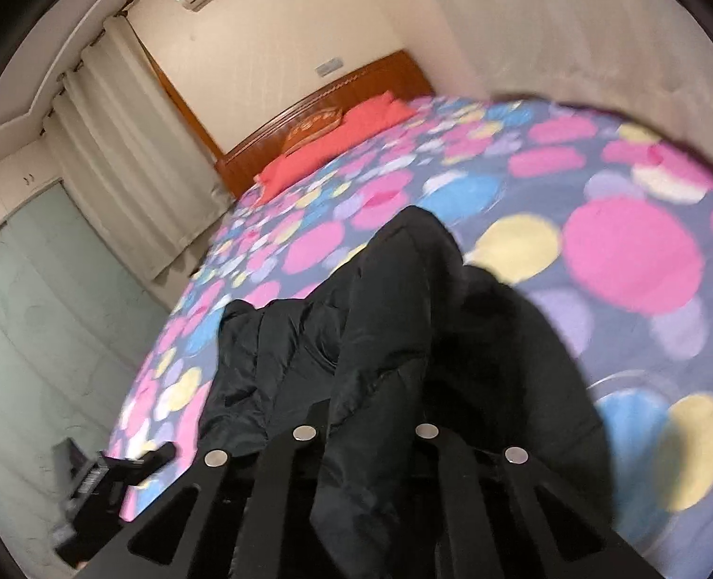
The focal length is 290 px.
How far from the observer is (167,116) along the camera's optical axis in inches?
52.35

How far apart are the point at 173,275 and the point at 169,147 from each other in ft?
3.56

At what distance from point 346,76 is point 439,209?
151.5cm

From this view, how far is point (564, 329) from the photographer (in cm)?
18.4

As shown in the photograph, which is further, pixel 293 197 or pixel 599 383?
pixel 293 197

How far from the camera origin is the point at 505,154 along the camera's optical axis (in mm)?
430

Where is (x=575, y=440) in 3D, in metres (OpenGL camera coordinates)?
(0.128, -0.086, -0.117)

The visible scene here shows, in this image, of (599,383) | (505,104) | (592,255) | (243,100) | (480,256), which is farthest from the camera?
(243,100)

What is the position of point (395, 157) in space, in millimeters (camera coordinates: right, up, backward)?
(103, 356, -721)

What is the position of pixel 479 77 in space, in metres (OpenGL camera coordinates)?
(0.378, 0.679, -0.676)

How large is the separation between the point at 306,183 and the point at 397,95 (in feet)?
2.84

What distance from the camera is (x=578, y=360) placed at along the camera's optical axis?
0.529ft

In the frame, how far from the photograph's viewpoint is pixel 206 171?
1622mm

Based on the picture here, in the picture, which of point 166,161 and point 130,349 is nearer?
point 166,161

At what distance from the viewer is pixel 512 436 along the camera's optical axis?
13.6 cm

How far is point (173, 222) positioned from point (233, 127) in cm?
80.2

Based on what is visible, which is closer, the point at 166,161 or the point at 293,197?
the point at 293,197

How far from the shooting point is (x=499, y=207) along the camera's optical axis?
33.1cm

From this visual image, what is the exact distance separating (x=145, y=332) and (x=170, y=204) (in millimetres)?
1066

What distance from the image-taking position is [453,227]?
35.7cm

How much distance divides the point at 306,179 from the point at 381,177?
65.5 cm

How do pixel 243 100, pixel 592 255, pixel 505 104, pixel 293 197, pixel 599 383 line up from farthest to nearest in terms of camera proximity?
1. pixel 243 100
2. pixel 293 197
3. pixel 505 104
4. pixel 592 255
5. pixel 599 383

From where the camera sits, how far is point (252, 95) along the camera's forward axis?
1.44 m
